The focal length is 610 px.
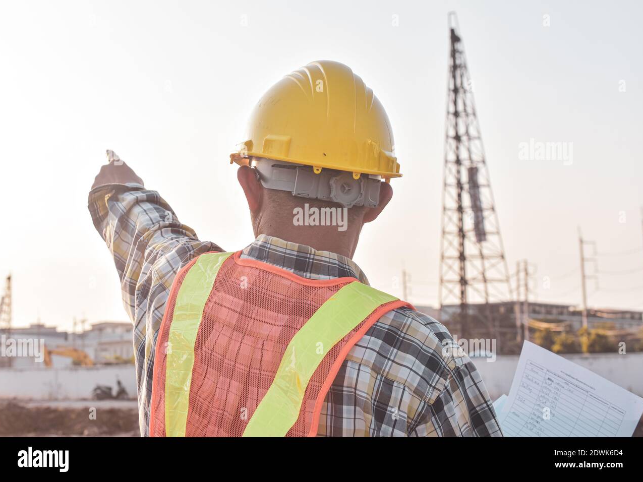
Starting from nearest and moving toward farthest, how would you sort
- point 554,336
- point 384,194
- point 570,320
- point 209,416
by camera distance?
point 209,416, point 384,194, point 554,336, point 570,320

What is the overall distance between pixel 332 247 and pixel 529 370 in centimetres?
89

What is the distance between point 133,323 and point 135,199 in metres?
0.65

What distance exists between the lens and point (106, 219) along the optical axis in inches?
107

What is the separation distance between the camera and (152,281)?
85.5 inches

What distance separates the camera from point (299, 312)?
168cm

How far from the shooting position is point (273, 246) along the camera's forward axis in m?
1.82

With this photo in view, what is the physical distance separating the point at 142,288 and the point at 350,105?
3.22ft

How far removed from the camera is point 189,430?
1782mm

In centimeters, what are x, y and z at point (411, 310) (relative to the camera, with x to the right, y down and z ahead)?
(24, 19, 164)

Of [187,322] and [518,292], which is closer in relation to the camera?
[187,322]

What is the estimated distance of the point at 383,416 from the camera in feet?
5.06

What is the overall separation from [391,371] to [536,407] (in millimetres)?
815

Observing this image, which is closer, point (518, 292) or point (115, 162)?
point (115, 162)

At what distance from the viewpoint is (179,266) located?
6.94 ft

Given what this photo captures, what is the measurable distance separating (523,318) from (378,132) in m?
31.1

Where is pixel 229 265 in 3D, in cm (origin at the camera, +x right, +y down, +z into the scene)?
(-28, 8, 187)

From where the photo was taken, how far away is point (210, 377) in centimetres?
177

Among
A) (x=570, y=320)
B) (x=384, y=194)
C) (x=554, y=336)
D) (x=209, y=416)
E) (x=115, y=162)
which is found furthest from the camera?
(x=570, y=320)

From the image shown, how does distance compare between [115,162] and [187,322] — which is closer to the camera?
[187,322]

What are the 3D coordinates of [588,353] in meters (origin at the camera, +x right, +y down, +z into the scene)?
(12.48, 5.25, 28.54)

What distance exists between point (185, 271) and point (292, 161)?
19.2 inches

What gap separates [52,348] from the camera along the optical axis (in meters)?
36.5
